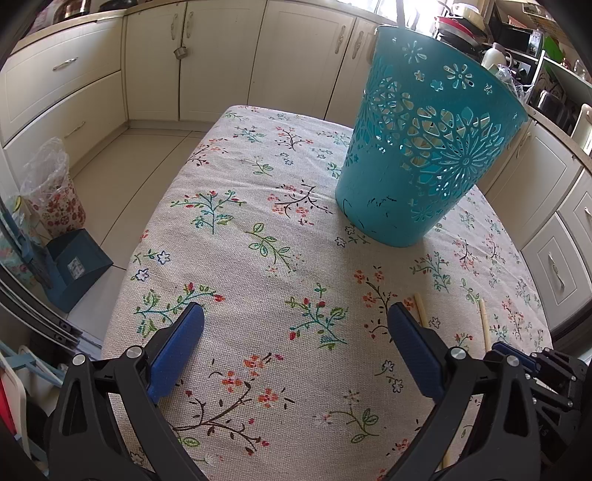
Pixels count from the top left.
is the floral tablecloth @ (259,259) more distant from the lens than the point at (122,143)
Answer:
no
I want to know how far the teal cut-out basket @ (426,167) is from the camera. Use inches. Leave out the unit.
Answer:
4.9
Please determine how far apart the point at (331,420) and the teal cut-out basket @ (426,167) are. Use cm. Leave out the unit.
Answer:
16.0
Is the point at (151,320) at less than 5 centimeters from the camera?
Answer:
no
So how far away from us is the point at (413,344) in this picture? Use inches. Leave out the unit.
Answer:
3.2
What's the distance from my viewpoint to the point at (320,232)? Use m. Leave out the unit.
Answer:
0.177
